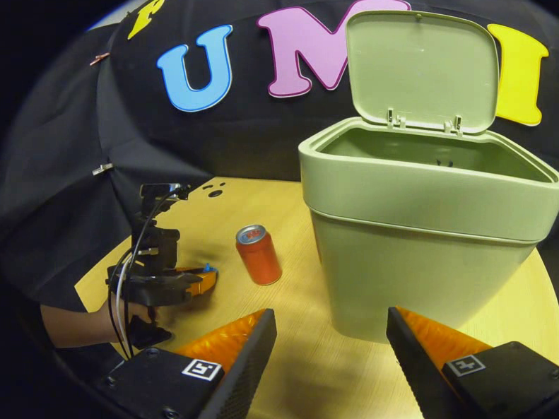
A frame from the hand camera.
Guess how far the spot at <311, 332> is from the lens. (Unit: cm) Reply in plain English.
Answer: Looking through the camera, the spot at <311, 332> is about 29.4 cm away.
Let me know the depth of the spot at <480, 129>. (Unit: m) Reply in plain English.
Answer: Along the camera's viewing axis, the spot at <480, 129> is 0.182 m out.
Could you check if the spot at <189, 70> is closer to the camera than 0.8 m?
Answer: Yes
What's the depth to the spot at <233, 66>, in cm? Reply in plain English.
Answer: The spot at <233, 66> sits 48.5 cm from the camera.
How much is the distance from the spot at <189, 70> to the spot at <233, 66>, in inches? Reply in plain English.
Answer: Between the spot at <189, 70> and the spot at <233, 66>, the distance is 6.4 in.
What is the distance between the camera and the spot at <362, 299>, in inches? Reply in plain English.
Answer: The spot at <362, 299> is at a depth of 7.6 in.
